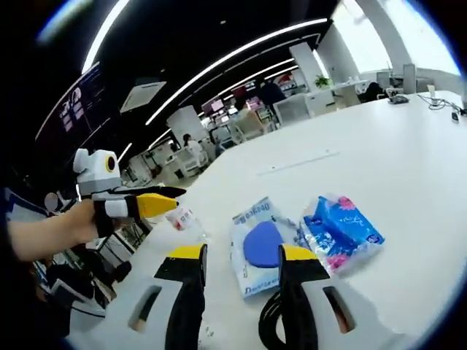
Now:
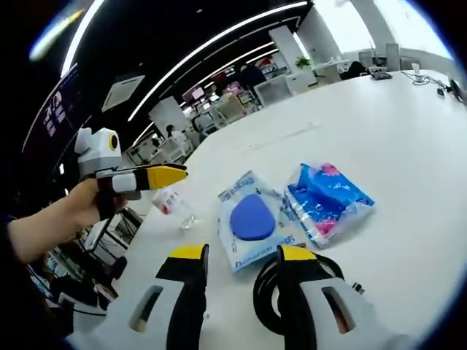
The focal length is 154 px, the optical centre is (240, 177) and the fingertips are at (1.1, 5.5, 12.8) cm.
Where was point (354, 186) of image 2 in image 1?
[367, 221]
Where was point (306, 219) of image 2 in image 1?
[318, 251]
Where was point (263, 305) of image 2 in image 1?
[267, 331]
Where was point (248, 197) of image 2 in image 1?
[263, 223]
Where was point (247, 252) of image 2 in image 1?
[258, 279]
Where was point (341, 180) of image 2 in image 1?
[355, 215]
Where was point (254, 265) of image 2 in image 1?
[264, 293]
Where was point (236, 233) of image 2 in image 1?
[248, 259]
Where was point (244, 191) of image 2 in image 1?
[260, 217]
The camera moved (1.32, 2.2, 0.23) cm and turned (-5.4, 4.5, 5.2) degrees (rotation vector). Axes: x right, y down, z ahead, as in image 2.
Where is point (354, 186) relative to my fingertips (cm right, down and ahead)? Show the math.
Same point in image 1: (367, 221)
Lens distortion: too large to triangulate
Estimated depth ≈ 19.3 cm
Right of the camera ≈ 17.7 cm
Down from the camera ≈ 1.3 cm
Offset = (right, down, depth) - fingertips = (17.7, 1.3, 19.3) - (1.1, 5.5, 12.8) = (16.6, -4.2, 6.5) cm
Is that point where the fingertips would close? no
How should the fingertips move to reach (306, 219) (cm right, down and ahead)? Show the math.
Same point in image 1: (318, 251)
Lens distortion: too large to triangulate
Estimated depth ≈ 20.6 cm
Right of the camera ≈ 9.6 cm
Down from the camera ≈ 6.1 cm
Offset = (right, down, depth) - fingertips = (9.6, 6.1, 20.6) - (1.1, 5.5, 12.8) = (8.5, 0.6, 7.8) cm
Is that point where the fingertips would close? no
